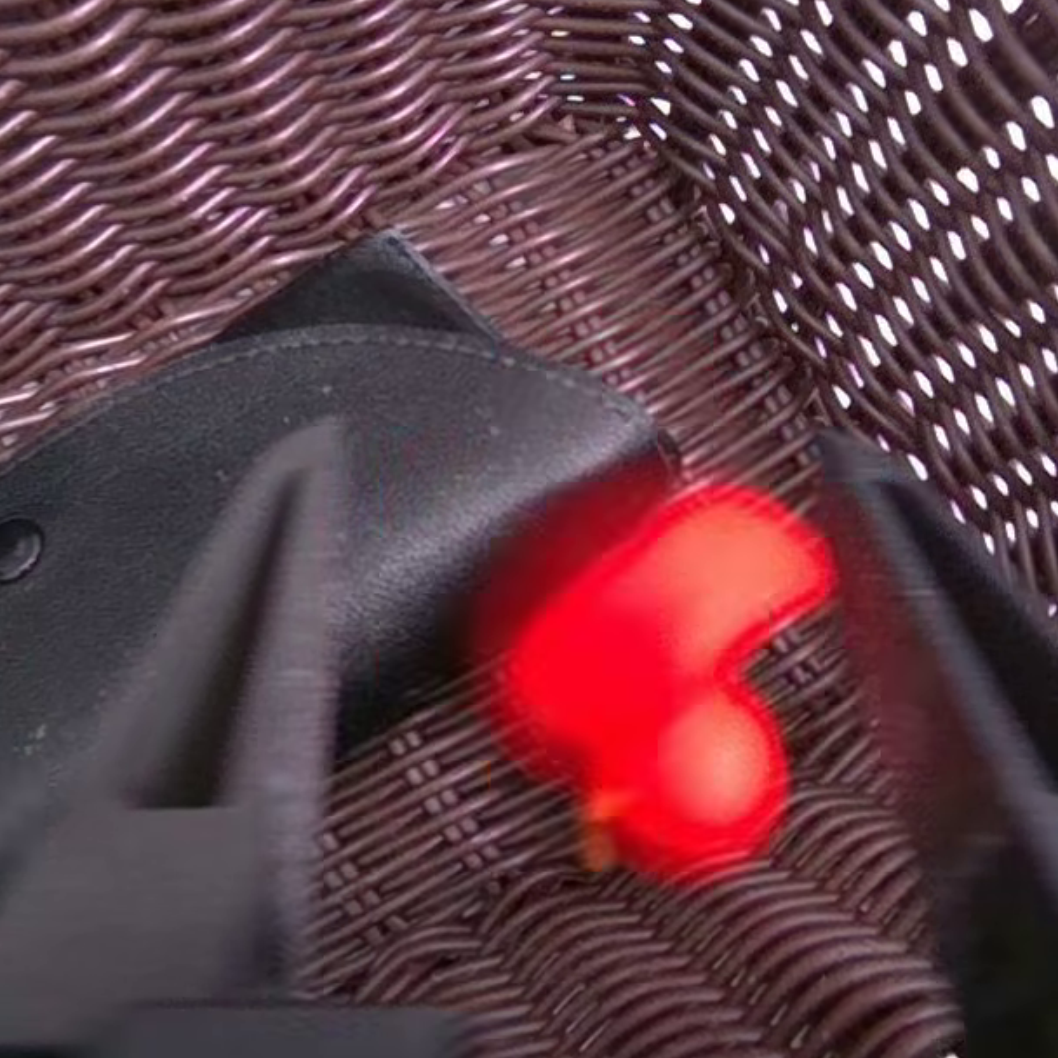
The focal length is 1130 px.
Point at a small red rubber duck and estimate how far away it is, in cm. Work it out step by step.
Position in the image: (656, 679)
Edge pixels: (613, 857), (693, 486)
Size in pixels = √((693 - 613)² + (857 - 486)²) = 380 px
Real size ≈ 5.9 cm
Distance from the camera = focal length × real size / size in pixels = 1130 × 5.9 / 380 = 17.5 cm
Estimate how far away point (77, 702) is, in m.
0.151
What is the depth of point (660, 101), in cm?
21.4
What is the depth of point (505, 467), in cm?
16.1
